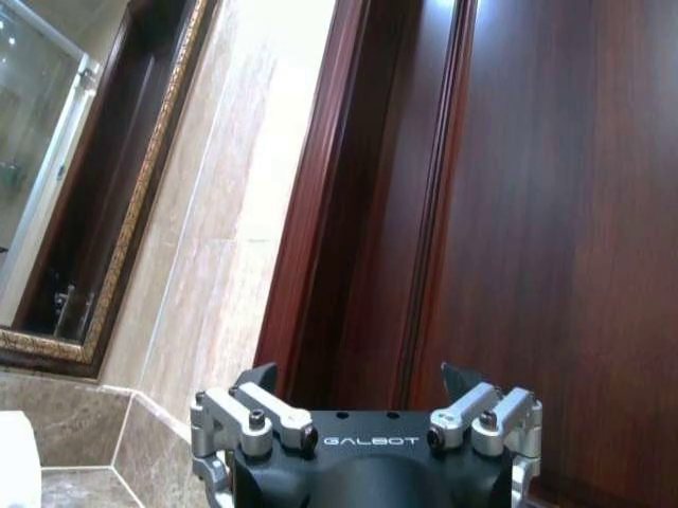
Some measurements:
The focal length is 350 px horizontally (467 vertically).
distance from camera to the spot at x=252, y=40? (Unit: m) About 0.877 m
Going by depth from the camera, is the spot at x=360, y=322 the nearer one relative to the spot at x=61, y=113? Yes
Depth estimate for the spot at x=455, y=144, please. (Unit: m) About 0.568 m
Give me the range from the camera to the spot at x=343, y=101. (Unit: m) About 0.587 m
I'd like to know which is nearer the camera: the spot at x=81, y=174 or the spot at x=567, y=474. The spot at x=567, y=474
